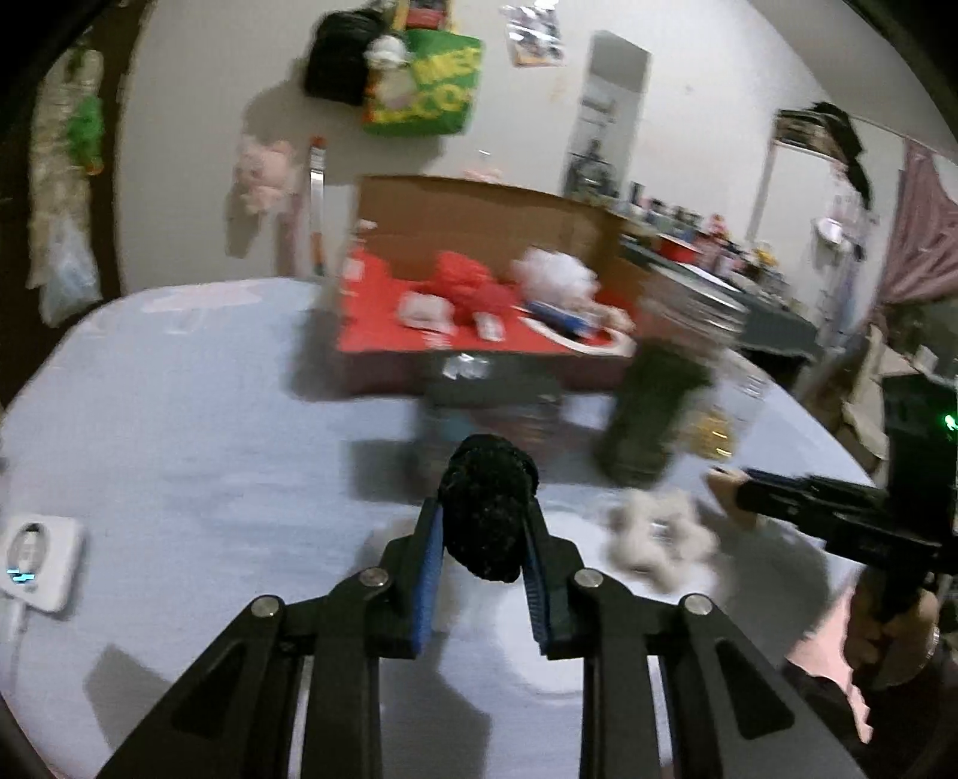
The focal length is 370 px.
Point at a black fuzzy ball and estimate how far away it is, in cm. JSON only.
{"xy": [490, 480], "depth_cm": 11.3}
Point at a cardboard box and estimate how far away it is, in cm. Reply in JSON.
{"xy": [420, 217], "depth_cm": 40.2}
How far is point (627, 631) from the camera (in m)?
0.060
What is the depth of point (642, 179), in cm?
124.2
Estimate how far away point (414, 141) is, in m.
0.976
